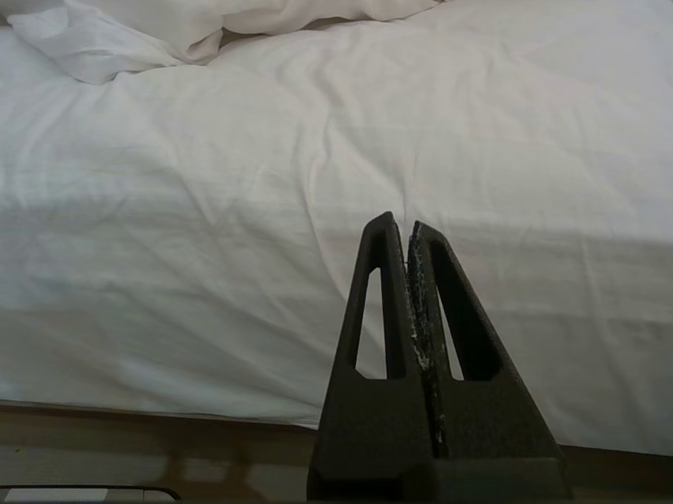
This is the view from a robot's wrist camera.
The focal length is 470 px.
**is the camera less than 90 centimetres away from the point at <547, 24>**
yes

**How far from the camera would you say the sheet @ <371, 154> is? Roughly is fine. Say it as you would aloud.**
thirty-two centimetres

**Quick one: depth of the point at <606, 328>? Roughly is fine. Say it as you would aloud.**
thirty centimetres

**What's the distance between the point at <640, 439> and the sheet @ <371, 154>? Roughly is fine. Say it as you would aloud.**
thirty-two centimetres

